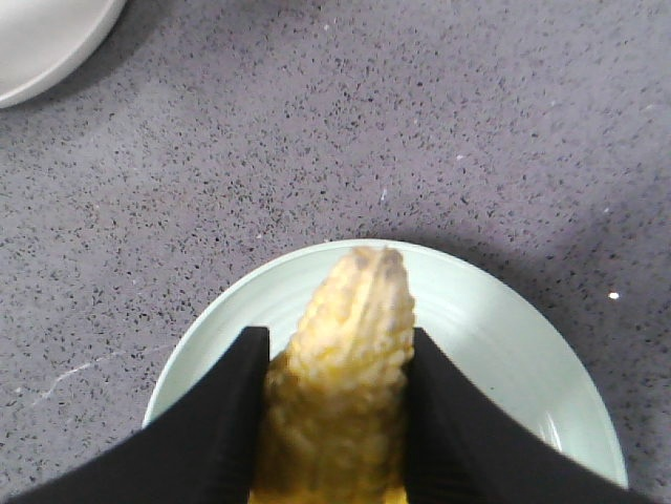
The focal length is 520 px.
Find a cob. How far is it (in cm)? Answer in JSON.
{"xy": [331, 436], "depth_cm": 8.8}
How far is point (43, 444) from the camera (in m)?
0.27
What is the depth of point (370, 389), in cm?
9.1
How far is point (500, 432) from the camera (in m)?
0.07
